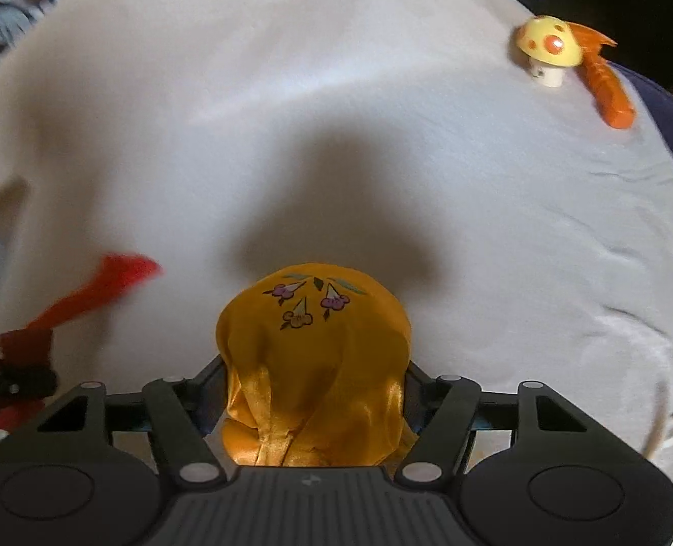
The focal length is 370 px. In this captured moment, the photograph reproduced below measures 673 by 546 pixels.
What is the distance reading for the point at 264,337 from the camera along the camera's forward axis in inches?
4.25

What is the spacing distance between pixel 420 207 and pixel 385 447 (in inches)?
5.63

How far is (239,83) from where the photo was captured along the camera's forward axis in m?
0.294

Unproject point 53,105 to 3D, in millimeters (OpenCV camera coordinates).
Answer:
(-315, -195, 306)

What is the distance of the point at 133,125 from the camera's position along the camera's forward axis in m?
0.309

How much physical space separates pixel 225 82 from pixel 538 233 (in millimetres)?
281

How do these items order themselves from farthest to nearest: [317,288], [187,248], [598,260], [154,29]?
[154,29], [187,248], [598,260], [317,288]

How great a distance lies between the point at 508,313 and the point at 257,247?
14.1 cm

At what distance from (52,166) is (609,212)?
0.511 metres

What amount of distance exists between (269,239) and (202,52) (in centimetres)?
24.5

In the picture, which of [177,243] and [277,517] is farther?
[177,243]

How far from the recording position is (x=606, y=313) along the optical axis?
0.161 meters

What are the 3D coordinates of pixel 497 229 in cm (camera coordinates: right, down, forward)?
(9.0, -2.4, 19.6)

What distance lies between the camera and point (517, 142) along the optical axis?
22.0cm

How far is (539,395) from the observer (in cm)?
8.2

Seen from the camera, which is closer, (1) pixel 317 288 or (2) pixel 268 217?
(1) pixel 317 288

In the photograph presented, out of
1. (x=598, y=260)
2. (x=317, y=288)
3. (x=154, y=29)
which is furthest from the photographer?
(x=154, y=29)

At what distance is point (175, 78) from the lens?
31.7 cm

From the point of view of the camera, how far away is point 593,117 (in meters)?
0.221

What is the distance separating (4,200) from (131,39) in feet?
0.838

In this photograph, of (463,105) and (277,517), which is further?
(463,105)

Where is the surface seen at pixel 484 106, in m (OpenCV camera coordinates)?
(0.108, -0.120, 0.239)

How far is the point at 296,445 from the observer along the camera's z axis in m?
0.102
